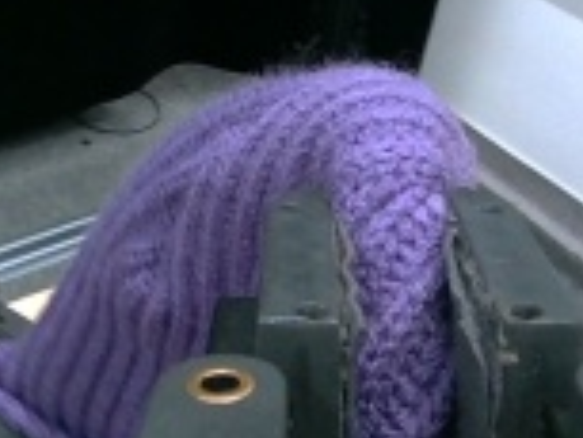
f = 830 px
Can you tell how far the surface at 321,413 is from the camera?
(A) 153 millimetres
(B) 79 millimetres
B
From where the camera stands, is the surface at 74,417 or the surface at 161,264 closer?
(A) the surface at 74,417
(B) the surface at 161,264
B
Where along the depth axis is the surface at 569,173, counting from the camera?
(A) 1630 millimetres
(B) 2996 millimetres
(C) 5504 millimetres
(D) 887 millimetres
A
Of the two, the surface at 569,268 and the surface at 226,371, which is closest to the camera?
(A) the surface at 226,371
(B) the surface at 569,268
A
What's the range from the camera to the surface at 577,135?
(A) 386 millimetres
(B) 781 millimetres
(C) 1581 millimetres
C
